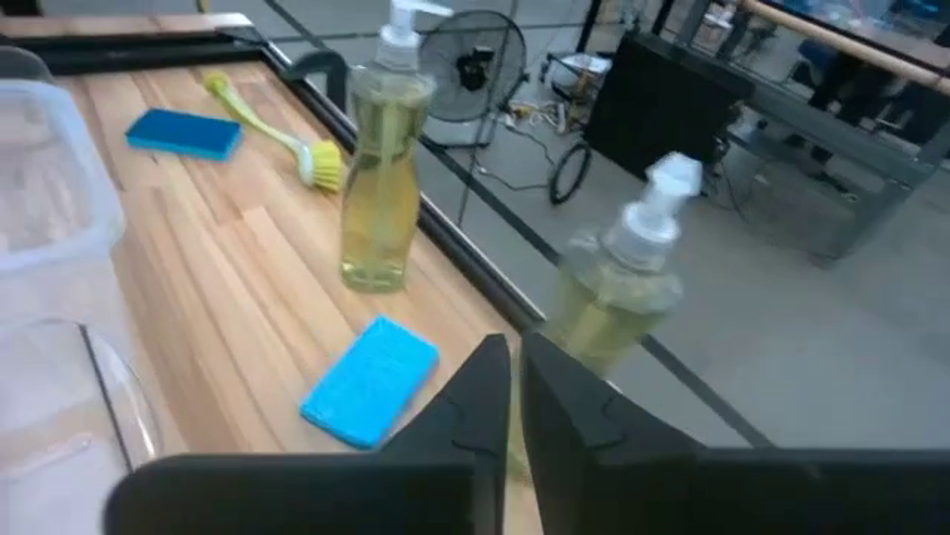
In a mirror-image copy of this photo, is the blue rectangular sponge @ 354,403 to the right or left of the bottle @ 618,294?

right

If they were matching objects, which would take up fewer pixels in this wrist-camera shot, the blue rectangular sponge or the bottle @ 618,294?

the blue rectangular sponge

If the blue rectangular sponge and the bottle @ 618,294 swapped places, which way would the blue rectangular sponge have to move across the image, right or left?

right

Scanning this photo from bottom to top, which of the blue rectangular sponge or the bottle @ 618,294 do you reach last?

the bottle

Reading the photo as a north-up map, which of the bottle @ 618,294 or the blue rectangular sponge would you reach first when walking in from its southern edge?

the blue rectangular sponge

